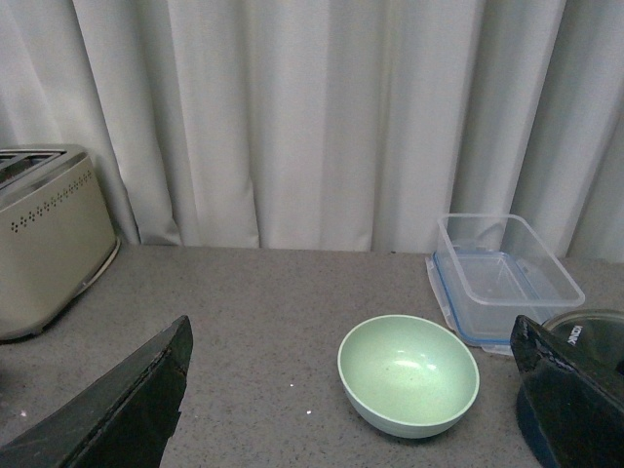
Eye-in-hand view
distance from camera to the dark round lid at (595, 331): 0.390 m
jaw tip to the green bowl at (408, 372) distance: 0.365 m
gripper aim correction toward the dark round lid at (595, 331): right by 0.279 m and down by 0.207 m
